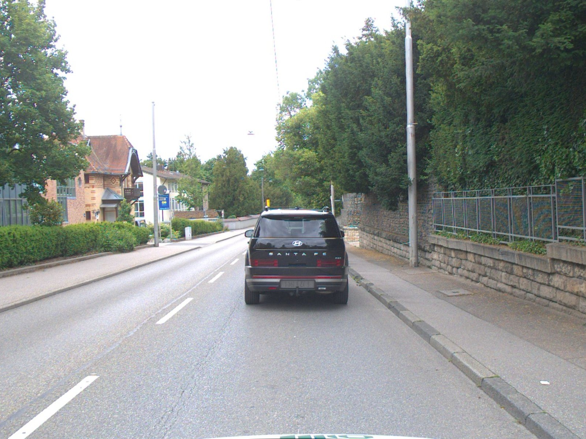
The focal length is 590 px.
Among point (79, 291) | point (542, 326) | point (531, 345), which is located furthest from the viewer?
point (79, 291)

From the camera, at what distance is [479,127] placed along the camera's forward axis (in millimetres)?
11601

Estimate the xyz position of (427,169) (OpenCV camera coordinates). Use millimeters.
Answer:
(3895, -1387, 17108)

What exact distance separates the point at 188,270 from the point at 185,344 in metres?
12.3

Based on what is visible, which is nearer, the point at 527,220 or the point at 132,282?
the point at 527,220

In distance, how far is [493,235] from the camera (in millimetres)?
11425

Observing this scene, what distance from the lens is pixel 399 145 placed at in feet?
56.6

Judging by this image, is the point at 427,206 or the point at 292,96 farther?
the point at 292,96

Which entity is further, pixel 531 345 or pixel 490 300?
pixel 490 300

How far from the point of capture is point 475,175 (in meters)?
12.6

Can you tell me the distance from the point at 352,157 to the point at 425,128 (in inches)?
173

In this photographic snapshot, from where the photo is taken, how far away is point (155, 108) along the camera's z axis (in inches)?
1515

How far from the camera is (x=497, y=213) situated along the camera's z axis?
36.5 ft

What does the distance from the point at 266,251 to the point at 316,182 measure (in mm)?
41244

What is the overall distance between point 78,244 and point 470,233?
1824cm

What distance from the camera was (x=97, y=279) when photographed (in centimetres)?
1769

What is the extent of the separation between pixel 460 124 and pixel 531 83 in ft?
15.6

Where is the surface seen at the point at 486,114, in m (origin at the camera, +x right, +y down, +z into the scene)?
(3.74, -1.94, 11.42)

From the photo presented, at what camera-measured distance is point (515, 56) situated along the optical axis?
7107mm

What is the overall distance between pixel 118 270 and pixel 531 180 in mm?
14946

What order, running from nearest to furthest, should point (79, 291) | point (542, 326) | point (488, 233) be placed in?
1. point (542, 326)
2. point (488, 233)
3. point (79, 291)

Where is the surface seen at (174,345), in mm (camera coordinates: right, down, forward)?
(-1500, 1513, 7474)

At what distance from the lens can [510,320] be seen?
26.4 feet
